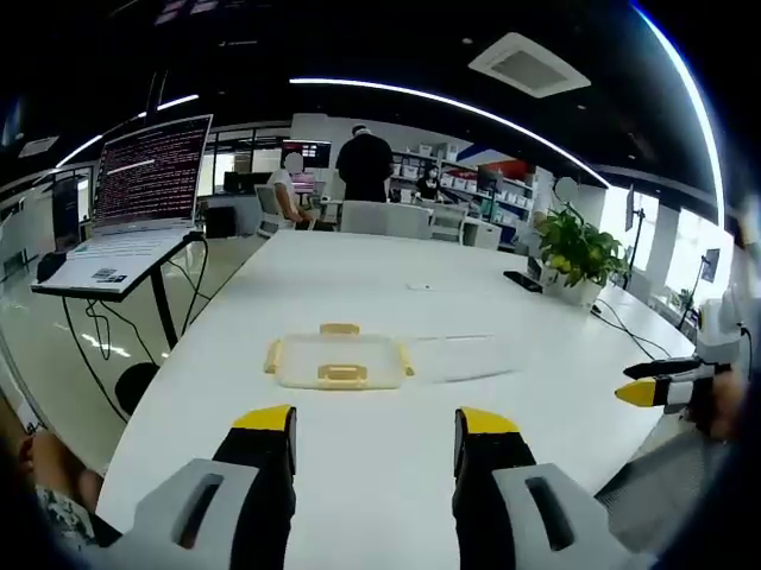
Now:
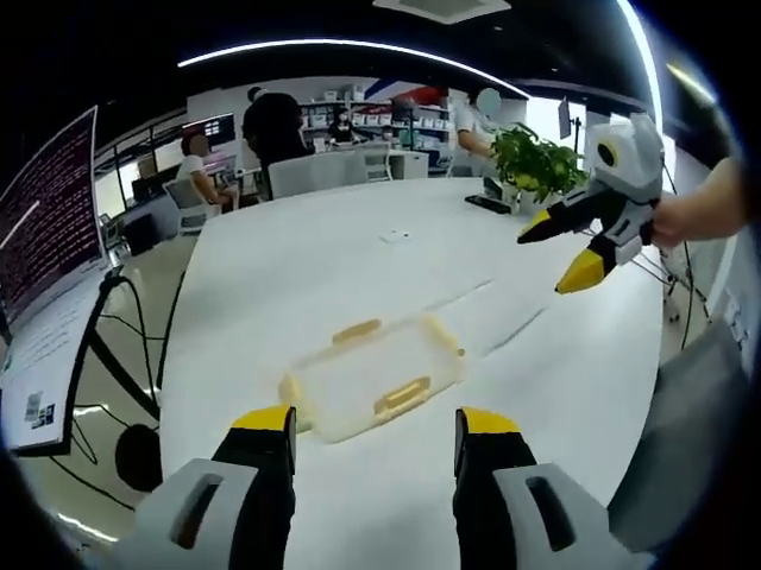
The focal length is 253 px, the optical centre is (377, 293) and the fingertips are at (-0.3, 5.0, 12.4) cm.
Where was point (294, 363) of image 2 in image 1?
[287, 337]
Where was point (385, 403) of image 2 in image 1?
[327, 372]
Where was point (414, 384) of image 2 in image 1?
[352, 367]
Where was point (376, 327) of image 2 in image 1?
[355, 331]
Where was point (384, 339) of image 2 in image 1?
[359, 344]
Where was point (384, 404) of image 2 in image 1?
[326, 372]
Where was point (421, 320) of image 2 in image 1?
[396, 342]
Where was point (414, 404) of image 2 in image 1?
[351, 386]
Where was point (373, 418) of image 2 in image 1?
[317, 380]
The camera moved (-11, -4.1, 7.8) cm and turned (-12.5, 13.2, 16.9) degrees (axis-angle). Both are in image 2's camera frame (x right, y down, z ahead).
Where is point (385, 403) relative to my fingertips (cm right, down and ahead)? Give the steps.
Match in image 1: (327, 372)
Lens distortion: small
Without the rotation = (327, 372) rotated by (12.5, -13.2, -16.9) degrees = (286, 338)
Parallax in x = 286 - 385 = -99 px
Pixels from centre = 286 - 377 = -91 px
Depth = (focal length × move right - pixels from centre × move ahead) / parallax = (253 × (-11) - (-91) × 7.8) / (-99) = (-2783 - (-709.8)) / (-99) = -2073.2 / (-99) = 20.9 cm
Right of the camera ≈ 0.8 cm
Down from the camera ≈ 9.7 cm
Offset = (right, down, depth) - fingertips = (0.8, 9.7, 20.9) - (-0.3, 5.0, 12.4) = (1.1, 4.7, 8.5) cm
Would the fingertips close on that exact spot? no
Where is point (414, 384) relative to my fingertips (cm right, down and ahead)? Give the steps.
Match in image 1: (352, 367)
Lens distortion: small
Without the rotation = (352, 367) rotated by (12.5, -13.2, -16.9) degrees = (309, 325)
Parallax in x = 309 - 414 = -105 px
Pixels from centre = 309 - 377 = -68 px
Depth = (focal length × move right - pixels from centre × move ahead) / parallax = (253 × (-11) - (-68) × 7.8) / (-105) = (-2783 - (-530.4)) / (-105) = -2252.6 / (-105) = 21.5 cm
Right of the camera ≈ 3.3 cm
Down from the camera ≈ 8.1 cm
Offset = (right, down, depth) - fingertips = (3.3, 8.1, 21.5) - (-0.3, 5.0, 12.4) = (3.6, 3.1, 9.1) cm
Would the fingertips close on that exact spot? no
